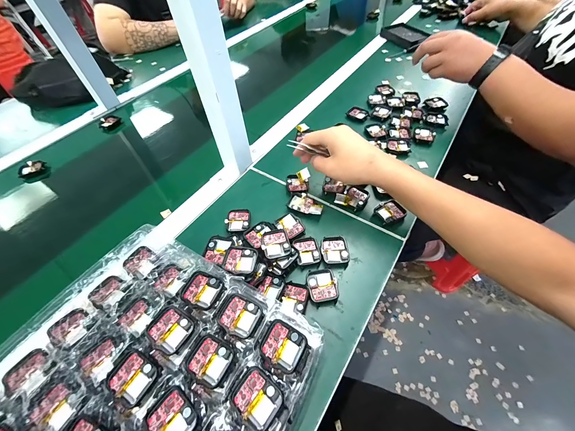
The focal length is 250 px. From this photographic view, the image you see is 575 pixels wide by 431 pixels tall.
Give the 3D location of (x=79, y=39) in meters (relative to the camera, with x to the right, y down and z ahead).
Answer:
(-0.442, -0.374, 0.531)

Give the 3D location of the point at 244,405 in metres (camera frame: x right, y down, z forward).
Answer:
(-0.037, 0.167, 0.219)

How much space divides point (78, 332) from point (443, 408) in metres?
1.03

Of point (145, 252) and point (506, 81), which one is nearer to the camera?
point (145, 252)

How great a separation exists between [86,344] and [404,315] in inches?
40.06

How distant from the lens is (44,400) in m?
0.24

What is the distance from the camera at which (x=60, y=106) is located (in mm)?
672

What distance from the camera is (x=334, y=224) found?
15.56 inches

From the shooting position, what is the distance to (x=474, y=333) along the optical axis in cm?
94.5

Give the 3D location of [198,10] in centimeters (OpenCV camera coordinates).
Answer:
(-9.8, -22.6, 27.5)

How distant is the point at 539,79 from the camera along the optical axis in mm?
439

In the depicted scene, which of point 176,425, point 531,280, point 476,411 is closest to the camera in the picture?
point 176,425

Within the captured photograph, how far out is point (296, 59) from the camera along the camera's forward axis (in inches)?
63.20

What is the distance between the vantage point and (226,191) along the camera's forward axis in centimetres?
44.8

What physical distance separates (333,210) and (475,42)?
0.42 m

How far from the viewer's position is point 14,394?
23.8cm

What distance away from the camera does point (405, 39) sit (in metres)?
0.75

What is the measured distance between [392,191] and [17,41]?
2.76m

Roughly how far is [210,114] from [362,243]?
30.3 centimetres

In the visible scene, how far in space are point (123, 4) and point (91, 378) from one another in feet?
3.71

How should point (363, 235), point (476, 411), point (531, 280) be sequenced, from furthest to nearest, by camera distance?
point (476, 411)
point (363, 235)
point (531, 280)

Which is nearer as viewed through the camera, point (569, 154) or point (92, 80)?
point (569, 154)

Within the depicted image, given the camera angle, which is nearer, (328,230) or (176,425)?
(176,425)
